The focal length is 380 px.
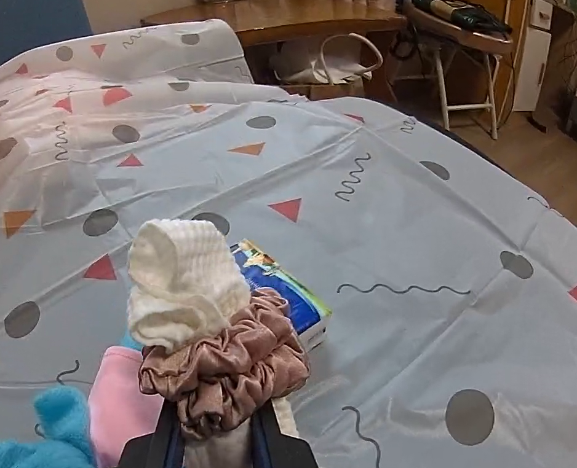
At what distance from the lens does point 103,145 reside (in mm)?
356

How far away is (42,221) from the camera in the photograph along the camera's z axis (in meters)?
0.279

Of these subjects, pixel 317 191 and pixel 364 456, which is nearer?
pixel 364 456

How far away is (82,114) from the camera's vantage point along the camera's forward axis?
0.368 m

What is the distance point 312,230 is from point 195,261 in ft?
0.595

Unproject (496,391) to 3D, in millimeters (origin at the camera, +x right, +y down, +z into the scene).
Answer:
(126, 83, 183)

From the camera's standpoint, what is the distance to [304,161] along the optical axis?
13.46 inches

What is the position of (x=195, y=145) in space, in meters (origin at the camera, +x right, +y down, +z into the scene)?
(-0.090, -0.091, 0.369)

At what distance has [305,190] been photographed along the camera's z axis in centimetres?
31.2

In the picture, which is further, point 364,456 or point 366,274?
point 366,274

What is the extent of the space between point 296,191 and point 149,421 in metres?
0.218

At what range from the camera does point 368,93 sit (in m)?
0.940

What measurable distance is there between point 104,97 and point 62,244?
22.5 centimetres

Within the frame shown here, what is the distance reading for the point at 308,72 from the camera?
809 mm

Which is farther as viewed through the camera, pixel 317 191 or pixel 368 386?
pixel 317 191

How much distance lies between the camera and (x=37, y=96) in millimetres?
400
